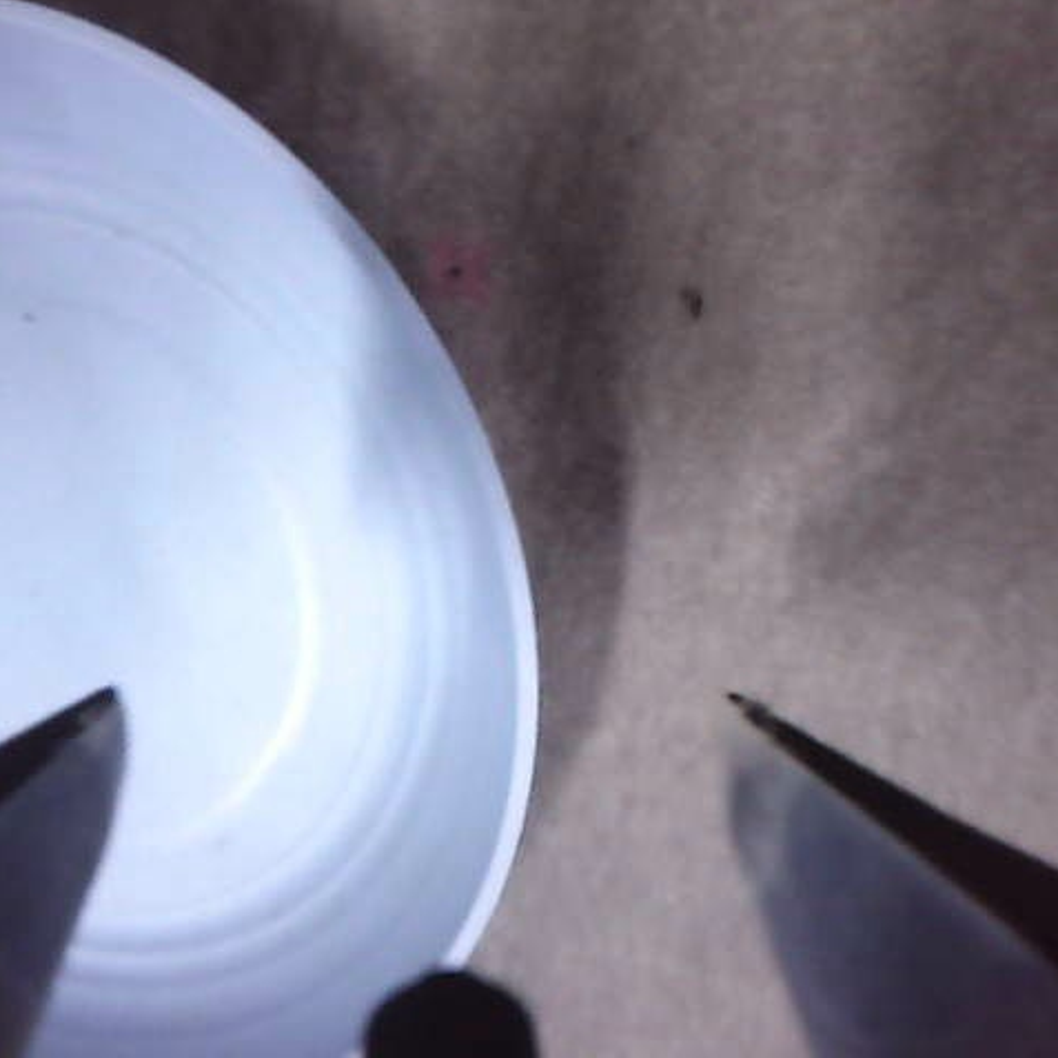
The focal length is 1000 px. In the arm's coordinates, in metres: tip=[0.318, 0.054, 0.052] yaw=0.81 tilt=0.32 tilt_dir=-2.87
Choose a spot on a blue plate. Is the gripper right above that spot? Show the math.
Blue plate: pixel (41, 506)
Where the gripper would land: (487, 643)
Error right in the image ≈ -0.093 m
Error up in the image ≈ 0.014 m
Image right, in the arm's axes = (cos(yaw), sin(yaw)) = (cos(0.81), sin(0.81)) = (0.689, 0.724)
Image up, in the arm's axes = (-sin(yaw), cos(yaw)) = (-0.724, 0.689)
Move = error right × image right + error up × image up = -0.093 × (0.689, 0.724) + 0.014 × (-0.724, 0.689) = (-0.074, -0.058) m
Goal = tip + move = (0.318, 0.054) + (-0.074, -0.058) = (0.244, -0.004) m
Length of the move = √((-0.074)² + (-0.058)²) = 0.094 m
Lined up (within 0.02 m)? 0.094 ≥ 0.02, so no
